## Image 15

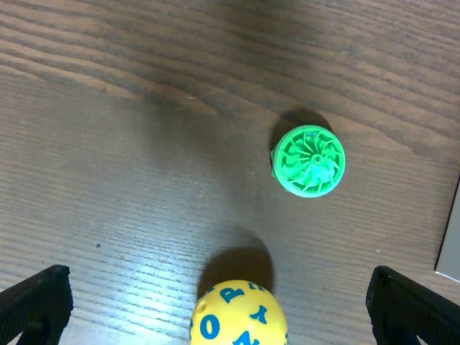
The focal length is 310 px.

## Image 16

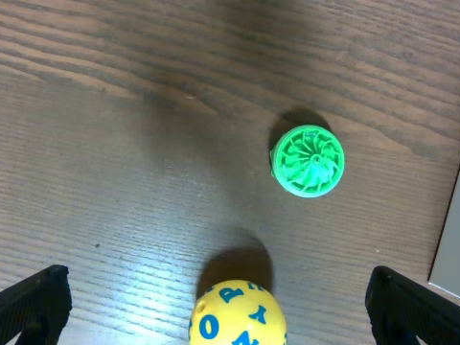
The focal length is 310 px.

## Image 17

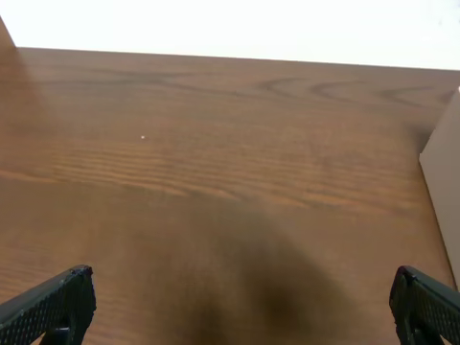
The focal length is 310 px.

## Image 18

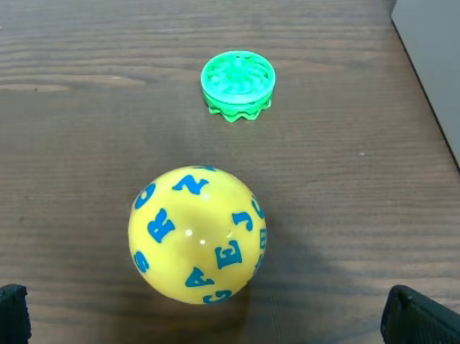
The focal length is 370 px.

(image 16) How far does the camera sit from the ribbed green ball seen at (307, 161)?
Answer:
about 0.223 metres
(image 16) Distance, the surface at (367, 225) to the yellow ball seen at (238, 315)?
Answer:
about 0.133 metres
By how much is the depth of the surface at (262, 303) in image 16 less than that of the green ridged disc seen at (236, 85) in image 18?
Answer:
0.059 metres
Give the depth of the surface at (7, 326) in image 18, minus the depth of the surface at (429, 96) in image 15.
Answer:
-0.178 metres
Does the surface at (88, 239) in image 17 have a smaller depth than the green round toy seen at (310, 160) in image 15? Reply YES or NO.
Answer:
NO
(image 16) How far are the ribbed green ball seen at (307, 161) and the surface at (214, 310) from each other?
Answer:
about 0.118 metres
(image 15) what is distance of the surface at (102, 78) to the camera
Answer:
about 0.234 metres
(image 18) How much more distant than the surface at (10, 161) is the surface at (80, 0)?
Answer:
about 0.115 metres
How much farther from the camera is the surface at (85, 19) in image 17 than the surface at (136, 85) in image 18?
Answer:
0.305 metres
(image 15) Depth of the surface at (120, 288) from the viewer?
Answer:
about 0.237 metres
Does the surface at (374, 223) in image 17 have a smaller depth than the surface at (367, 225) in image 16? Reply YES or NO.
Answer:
NO
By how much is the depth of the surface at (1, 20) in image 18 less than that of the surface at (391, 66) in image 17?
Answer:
0.220 metres
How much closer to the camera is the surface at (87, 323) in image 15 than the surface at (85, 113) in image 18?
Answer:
0.039 metres
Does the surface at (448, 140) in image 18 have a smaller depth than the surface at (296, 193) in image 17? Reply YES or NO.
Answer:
YES
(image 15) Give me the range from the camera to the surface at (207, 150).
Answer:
about 0.243 metres
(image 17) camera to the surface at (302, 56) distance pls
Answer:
about 0.583 metres
